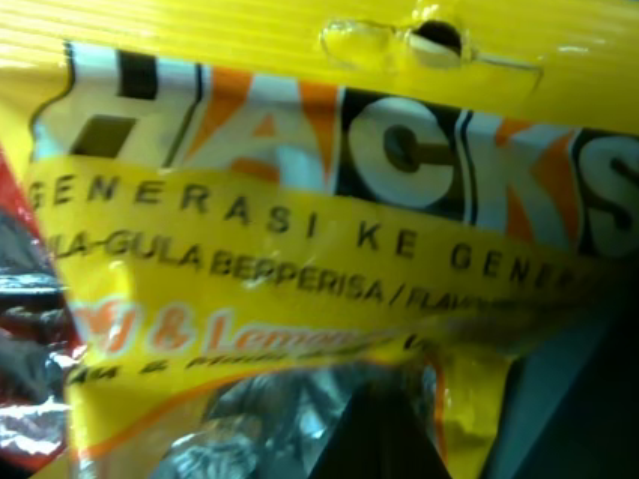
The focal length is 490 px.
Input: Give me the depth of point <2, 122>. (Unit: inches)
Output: 3.2 in.
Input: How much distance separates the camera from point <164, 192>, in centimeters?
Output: 7.7 cm.
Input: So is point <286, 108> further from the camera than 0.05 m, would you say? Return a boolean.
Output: True
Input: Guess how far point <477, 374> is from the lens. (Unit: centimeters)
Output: 9.5 cm.
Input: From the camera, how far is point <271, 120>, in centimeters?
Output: 7.5 cm.
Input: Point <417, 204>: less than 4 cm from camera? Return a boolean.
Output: False
